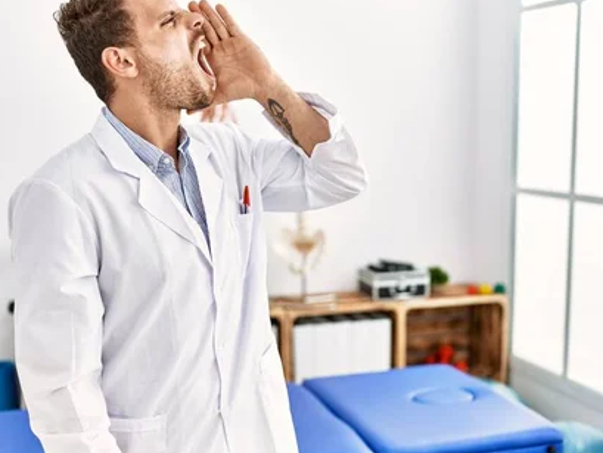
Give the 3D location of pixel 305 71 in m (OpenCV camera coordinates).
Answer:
(0.02, -0.70, 3.58)

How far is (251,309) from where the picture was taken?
1554mm

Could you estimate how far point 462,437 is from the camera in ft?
6.85

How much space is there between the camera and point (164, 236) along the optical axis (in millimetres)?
1402

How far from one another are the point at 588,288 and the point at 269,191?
188 cm

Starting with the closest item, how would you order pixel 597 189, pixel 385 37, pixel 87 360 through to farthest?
pixel 87 360 → pixel 597 189 → pixel 385 37

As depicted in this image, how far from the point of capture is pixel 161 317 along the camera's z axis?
1.40m

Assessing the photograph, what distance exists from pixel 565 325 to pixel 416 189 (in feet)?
3.08

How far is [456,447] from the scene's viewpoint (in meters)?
2.07

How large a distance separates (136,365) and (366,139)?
2.47m

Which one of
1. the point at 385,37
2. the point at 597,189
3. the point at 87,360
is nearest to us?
the point at 87,360

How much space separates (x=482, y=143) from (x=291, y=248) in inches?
43.0

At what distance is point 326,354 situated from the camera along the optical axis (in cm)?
342

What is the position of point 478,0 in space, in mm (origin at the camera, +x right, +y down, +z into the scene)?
(836, -1068, 3809)

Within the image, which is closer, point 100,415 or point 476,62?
point 100,415

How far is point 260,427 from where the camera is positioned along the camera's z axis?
5.01 ft

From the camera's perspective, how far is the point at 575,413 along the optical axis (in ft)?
10.7

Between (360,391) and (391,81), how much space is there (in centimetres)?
177

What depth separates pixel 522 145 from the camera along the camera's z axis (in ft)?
11.8

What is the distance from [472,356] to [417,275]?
0.62 m

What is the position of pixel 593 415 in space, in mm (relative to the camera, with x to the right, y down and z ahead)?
(1137, 736, 3142)

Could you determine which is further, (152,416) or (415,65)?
(415,65)

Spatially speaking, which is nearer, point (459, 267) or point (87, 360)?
point (87, 360)
